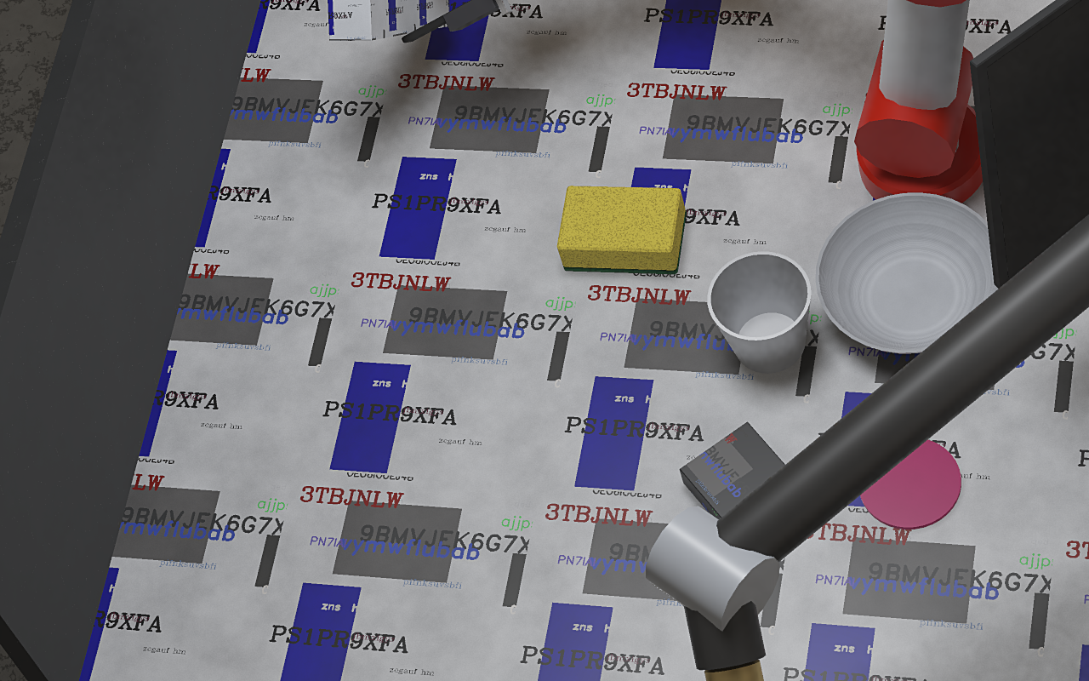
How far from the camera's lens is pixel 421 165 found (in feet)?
9.536

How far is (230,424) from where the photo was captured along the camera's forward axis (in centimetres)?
279.8

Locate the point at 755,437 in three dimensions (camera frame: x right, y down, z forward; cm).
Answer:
(17.8, 8.2, 266.5)

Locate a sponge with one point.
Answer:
[622, 230]

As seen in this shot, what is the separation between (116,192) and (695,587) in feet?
2.253

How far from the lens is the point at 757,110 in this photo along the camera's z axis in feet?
9.420

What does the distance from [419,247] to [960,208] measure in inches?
19.38

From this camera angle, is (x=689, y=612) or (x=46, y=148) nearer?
(x=689, y=612)

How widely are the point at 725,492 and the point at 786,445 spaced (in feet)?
0.260

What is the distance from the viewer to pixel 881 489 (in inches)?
104.03

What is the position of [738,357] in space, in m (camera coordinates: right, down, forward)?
(0.168, 0.015, 2.733)

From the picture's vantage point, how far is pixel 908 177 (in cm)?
276.2

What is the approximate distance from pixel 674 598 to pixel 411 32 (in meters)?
0.694

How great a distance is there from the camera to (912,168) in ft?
8.963

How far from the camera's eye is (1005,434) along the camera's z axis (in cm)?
265.3

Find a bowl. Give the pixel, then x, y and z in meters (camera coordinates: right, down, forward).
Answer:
(904, 271), at (0.315, -0.061, 2.749)

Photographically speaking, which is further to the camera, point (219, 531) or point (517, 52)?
point (517, 52)

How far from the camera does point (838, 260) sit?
274.2 centimetres

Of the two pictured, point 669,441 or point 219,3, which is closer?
point 669,441
